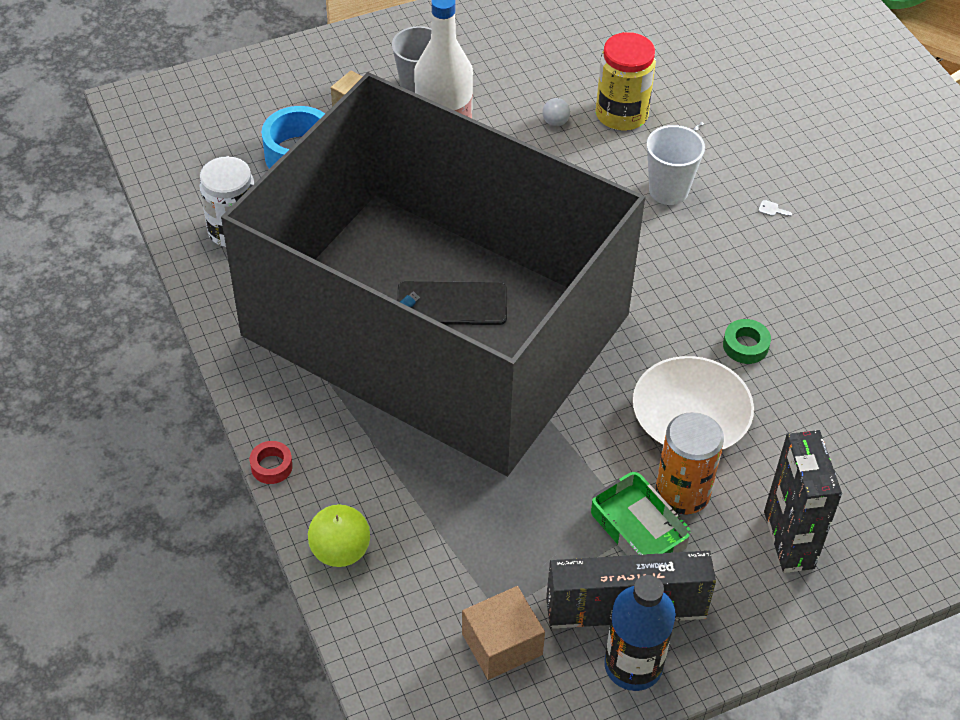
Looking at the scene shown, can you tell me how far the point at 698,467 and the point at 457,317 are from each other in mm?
409

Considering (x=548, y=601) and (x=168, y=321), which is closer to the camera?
(x=548, y=601)

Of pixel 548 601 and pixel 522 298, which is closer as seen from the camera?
pixel 548 601

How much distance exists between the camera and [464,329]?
200.5cm

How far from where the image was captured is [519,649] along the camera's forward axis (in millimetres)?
1685

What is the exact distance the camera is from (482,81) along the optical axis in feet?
7.543

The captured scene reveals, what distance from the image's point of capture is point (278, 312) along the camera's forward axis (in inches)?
74.92

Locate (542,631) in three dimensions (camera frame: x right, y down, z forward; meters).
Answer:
(0.067, 0.292, 1.683)

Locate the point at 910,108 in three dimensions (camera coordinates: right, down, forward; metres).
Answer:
(0.627, -0.366, 2.278)

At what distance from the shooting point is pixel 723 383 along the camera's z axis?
6.366 feet

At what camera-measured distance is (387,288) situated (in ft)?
6.711

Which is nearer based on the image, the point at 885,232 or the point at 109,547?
the point at 885,232

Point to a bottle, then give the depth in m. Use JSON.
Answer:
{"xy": [639, 635], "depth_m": 1.608}

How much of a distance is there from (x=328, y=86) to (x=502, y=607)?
923 millimetres

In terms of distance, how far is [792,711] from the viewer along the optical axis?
8.307 feet

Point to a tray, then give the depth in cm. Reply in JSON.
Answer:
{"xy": [639, 517], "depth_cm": 183.4}

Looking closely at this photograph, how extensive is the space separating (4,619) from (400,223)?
104.8cm

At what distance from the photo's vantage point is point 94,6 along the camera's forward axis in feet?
11.752

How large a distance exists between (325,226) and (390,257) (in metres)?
0.095
